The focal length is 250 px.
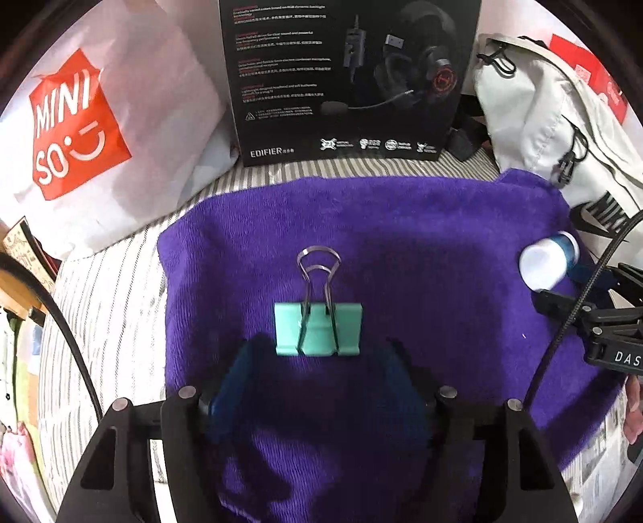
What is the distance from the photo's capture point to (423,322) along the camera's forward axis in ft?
0.431

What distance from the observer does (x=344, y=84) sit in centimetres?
15.3

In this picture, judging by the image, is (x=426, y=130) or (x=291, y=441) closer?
(x=291, y=441)

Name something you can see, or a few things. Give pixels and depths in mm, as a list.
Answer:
- purple towel [422,250]: 157 mm

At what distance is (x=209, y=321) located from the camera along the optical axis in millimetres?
110

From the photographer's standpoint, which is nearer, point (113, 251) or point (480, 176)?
point (113, 251)

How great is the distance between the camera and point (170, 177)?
0.496 ft

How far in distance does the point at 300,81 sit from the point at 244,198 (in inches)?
4.35

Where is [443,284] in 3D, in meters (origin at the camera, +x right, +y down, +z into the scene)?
(0.081, 0.003, 0.144)

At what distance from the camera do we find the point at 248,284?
13.7 centimetres

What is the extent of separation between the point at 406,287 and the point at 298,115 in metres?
0.162

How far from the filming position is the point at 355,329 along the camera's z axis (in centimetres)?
11.7

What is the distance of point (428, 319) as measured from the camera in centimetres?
13.2

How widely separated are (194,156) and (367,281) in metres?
0.163

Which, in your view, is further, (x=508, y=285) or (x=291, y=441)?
(x=508, y=285)

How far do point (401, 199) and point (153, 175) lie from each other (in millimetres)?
174

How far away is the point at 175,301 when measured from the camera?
10.4cm

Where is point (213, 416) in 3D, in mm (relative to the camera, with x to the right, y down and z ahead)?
(-33, 44, 66)
